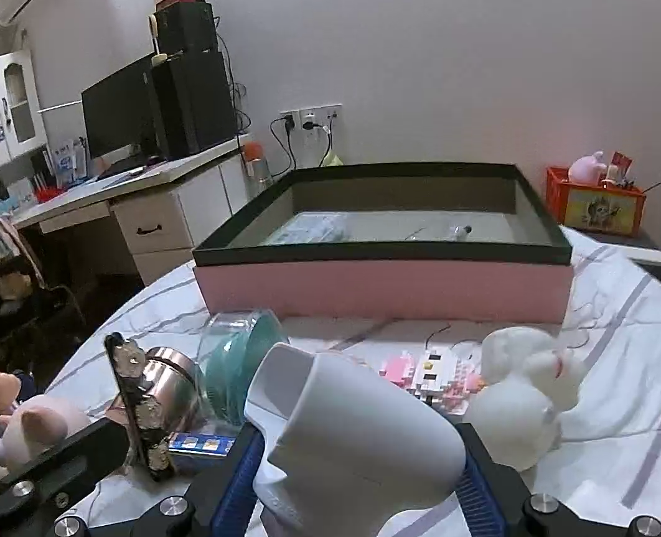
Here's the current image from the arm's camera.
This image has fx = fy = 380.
Input: Which has the larger depth value, the doll at (39, 425) or the spot at pixel (474, 79)? Reply in plain English.
Output: The spot at pixel (474, 79) sits farther back.
Input: At what distance from the camera does the jewelled black clip at (139, 406) appear? Reply in plain English.
Output: Maybe 0.151m.
Input: the depth at the white plush at (531, 400)? Reply in plain English.
Output: 0.134m or so.
Input: the spot at pixel (567, 492) vs the spot at pixel (274, 83), which is further away
Reply in plain English.
Output: The spot at pixel (274, 83) is more distant.
